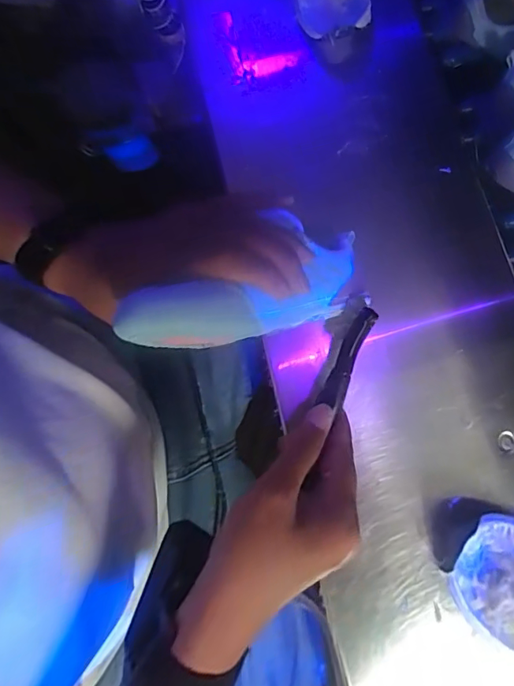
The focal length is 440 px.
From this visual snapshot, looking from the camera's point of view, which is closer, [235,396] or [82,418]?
[82,418]

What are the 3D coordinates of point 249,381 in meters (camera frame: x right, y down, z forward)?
(0.002, 0.031, 0.551)

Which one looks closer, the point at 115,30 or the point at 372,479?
the point at 372,479

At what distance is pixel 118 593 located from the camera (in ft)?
1.343

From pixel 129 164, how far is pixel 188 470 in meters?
0.357

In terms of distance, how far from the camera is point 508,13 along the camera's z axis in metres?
0.330

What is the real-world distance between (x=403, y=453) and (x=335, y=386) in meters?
0.102

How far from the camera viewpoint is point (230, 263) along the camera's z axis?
0.883ft

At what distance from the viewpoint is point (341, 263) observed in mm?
330

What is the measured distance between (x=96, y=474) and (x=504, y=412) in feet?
1.047

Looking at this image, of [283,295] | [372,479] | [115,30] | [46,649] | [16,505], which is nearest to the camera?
[283,295]

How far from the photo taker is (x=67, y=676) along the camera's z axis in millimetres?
381

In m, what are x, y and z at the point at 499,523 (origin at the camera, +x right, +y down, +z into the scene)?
(0.193, 0.132, 0.360)

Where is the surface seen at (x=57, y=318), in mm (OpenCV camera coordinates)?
(-159, -34, 431)

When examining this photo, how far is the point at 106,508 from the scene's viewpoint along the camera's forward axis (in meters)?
0.376

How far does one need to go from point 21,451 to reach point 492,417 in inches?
13.43

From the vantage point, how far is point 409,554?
1.279ft

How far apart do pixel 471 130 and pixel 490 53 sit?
94mm

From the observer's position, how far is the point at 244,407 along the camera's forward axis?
0.563 meters

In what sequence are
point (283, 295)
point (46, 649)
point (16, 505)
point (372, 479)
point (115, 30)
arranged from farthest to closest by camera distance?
1. point (115, 30)
2. point (372, 479)
3. point (46, 649)
4. point (16, 505)
5. point (283, 295)

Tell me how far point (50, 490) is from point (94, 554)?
63mm

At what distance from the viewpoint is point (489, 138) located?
38.8cm

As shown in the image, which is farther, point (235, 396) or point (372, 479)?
point (235, 396)
